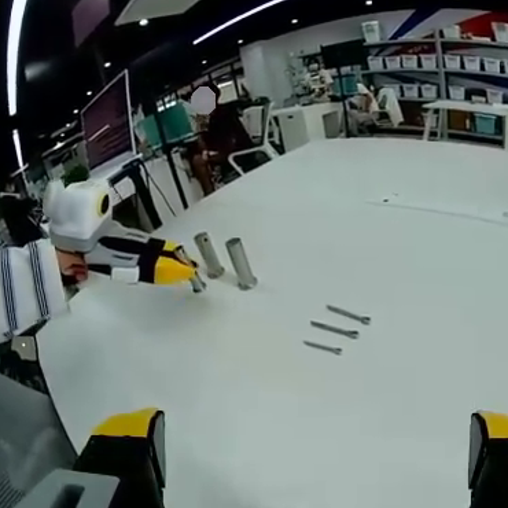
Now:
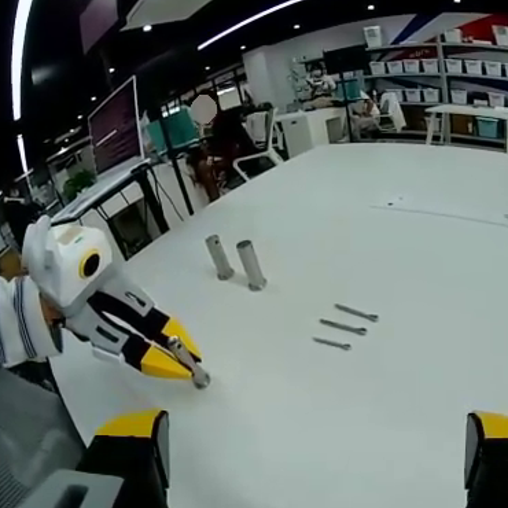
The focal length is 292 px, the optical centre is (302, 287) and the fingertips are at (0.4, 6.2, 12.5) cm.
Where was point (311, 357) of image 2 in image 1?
[302, 361]
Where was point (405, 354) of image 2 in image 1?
[399, 358]
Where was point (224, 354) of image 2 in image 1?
[216, 357]
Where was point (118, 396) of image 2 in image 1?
[110, 397]
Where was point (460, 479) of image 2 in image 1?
[464, 479]
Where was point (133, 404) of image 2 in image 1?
[125, 405]
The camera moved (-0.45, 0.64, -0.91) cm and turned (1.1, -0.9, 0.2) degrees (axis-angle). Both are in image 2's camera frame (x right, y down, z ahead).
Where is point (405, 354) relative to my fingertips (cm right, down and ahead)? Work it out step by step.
Match in image 1: (399, 358)
Lens distortion: small
Corrected for the turn = (399, 358) rotated by (-1.1, 0.9, -0.2) degrees = (405, 364)
Disparity in y = 364 - 354 = 10 px
Pixels from centre = 364 - 287 = 77 px
Depth = (focal length * move down - pixels from centre * move ahead) / disparity = (292 * 0.64 - 77 * (-0.91)) / 10 = (186.88 - (-70.07)) / 10 = 256.95 / 10 = 25.7 cm
Right of the camera ~ 9.7 cm
Down from the camera ~ 6.3 cm
Offset = (right, down, depth) - fingertips = (9.7, 6.3, 25.7) - (0.4, 6.2, 12.5) = (9.3, 0.1, 13.2) cm
Would closing now pinch that exact spot? no
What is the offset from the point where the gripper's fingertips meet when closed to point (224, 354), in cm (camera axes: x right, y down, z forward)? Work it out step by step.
Match in image 1: (216, 357)
Lens distortion: small
Corrected for the turn = (216, 357) rotated by (-1.1, 0.9, -0.2) degrees = (221, 363)
Disparity in y = 363 - 354 = 9 px, too small to triangulate
Estimated depth ~ 29.6 cm
Right of the camera ~ -8.2 cm
Down from the camera ~ 7.1 cm
Offset = (right, down, depth) - fingertips = (-8.2, 7.1, 29.6) - (0.4, 6.2, 12.5) = (-8.6, 0.9, 17.1) cm
Would closing now pinch that exact spot? no
